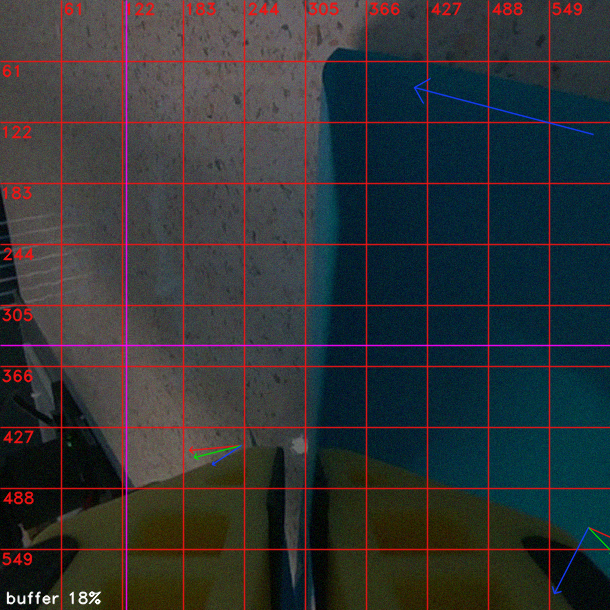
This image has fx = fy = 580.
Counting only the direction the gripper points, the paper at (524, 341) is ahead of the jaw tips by 2.1 cm.
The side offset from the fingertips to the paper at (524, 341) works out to 4.2 cm right.
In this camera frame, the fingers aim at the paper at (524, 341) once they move up.
